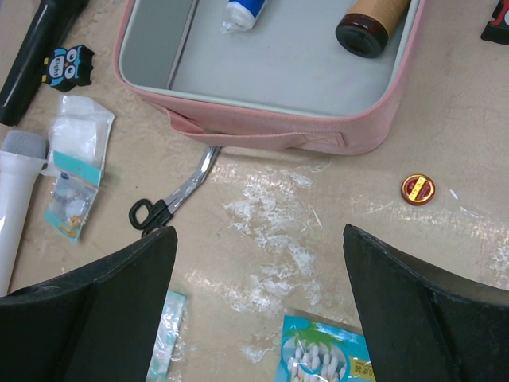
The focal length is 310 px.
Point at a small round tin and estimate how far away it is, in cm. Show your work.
Location: (417, 189)
Edges: (417, 174), (417, 204)
Apparent span = 204 - 174 = 30 px
Actual span ≈ 2.5 cm
Depth = focal length × actual span / apparent span = 310 × 2.5 / 30 = 25.8 cm
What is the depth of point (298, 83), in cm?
30.6
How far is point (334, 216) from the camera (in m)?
0.284
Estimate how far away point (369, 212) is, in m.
0.274
